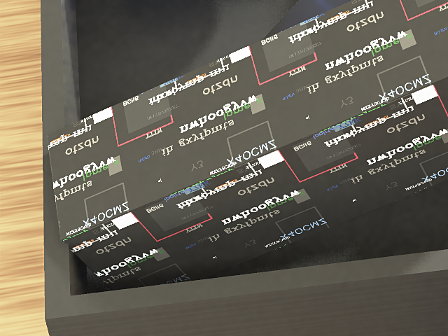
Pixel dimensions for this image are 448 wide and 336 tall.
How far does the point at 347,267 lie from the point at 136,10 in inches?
12.01

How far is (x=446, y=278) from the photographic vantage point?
575 mm

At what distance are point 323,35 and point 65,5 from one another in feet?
0.677

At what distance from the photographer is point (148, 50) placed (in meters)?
0.795

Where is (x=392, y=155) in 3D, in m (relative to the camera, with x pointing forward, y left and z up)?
(0.589, -0.076, 0.006)

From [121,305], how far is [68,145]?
93 mm

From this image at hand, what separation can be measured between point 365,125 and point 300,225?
7.1 cm

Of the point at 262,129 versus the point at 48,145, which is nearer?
the point at 262,129

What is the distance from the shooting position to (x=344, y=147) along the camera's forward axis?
578mm

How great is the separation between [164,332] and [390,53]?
0.158 m

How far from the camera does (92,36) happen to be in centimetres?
80.8

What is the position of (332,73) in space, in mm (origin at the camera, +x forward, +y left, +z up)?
(580, -48, 42)

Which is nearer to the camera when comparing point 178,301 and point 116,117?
point 178,301

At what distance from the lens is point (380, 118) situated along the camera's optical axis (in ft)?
1.860

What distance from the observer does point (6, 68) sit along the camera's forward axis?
796 mm

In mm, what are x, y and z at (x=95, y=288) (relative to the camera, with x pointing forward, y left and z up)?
(669, 66, -61)

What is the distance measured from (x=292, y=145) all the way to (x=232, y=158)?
28mm

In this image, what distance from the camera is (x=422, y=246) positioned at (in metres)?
0.674

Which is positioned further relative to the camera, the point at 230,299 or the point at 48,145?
the point at 48,145

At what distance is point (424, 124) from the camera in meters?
0.576

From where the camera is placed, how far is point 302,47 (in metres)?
0.595
